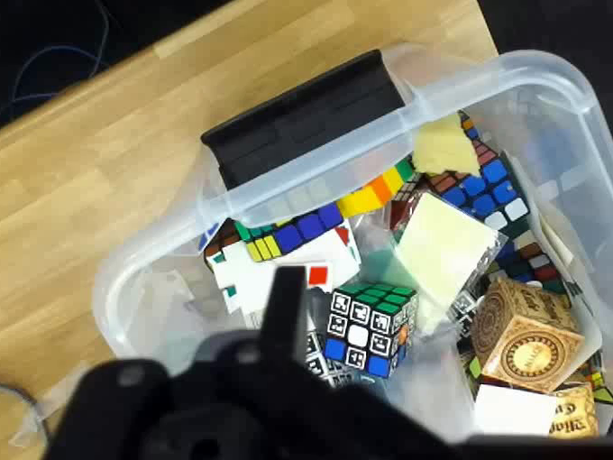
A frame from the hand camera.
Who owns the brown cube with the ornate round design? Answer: Can't tell from the photo
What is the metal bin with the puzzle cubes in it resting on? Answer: The bin isn't metal; it's clear plastic, and it rests on a wooden surface.
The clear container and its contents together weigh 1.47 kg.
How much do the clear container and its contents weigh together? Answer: 1.47 kg
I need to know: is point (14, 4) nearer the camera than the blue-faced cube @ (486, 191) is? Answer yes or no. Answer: No
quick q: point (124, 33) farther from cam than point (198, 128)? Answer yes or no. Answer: Yes
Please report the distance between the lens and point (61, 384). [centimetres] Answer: 70.1
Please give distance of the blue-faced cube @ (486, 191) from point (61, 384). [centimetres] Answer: 46.6
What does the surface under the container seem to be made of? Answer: Light-coloured wood
